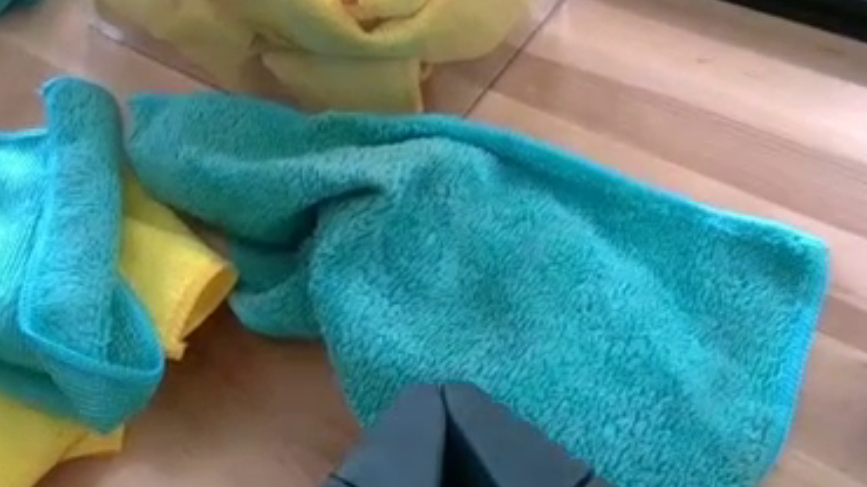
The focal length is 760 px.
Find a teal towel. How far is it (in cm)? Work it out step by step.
Pixel: (483, 265)
Edges: (142, 181), (795, 394)
Apparent span = sqrt((795 - 142)**2 + (394 - 181)**2) = 687 px
Actual span ~ 24.9 cm
Distance = focal length * actual span / apparent span = 760 * 24.9 / 687 = 27.5 cm
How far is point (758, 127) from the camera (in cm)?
30.9
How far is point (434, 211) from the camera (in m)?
0.258
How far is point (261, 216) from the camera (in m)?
0.267
